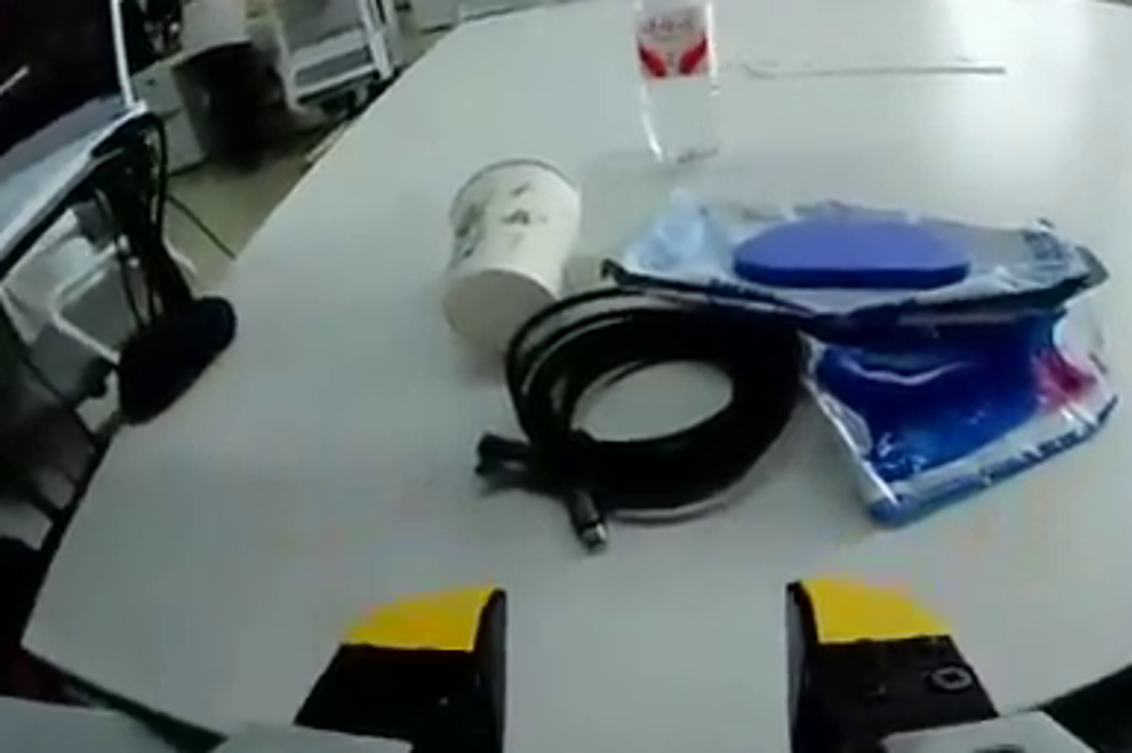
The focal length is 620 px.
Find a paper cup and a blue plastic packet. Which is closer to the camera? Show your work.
Paper cup: at (516, 210), depth: about 28.0 cm
Blue plastic packet: at (939, 416), depth: about 22.0 cm
Compare the depths: 22.0 < 28.0
Closer: blue plastic packet
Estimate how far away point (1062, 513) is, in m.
0.185
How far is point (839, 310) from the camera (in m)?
0.230
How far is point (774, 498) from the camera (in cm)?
21.3
